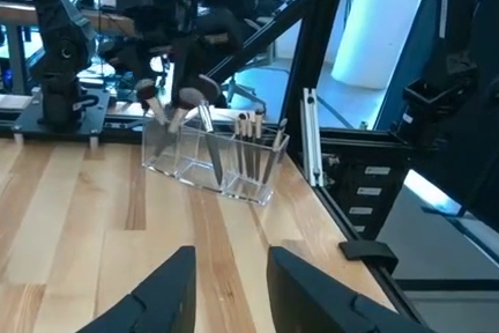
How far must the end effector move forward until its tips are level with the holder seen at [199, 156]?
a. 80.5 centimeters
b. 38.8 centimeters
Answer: b.
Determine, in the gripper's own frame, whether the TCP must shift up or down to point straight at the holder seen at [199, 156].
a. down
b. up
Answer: a.
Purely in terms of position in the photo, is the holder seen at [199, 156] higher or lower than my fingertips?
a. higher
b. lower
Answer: a.
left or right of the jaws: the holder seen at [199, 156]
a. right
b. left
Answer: b.
